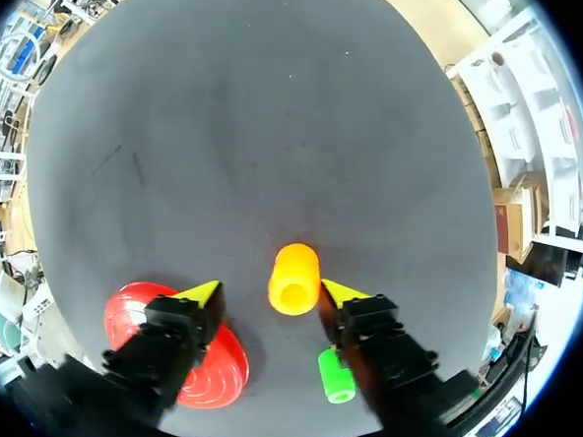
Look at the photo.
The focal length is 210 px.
**Question:** Tell me if the point at (446,132) is beyond 6.4 centimetres from the camera. Write 1 for yes and 0 for no.
**Answer:** 1

**Question:** What's the distance to the orange cylinder seen at (294,279) from the camera position? Round it. Write numbers in words.
**Answer:** Eleven centimetres.

**Question:** Distance of the point at (343,103) from camera < 10 centimetres? Write 1 for yes and 0 for no.
**Answer:** 0

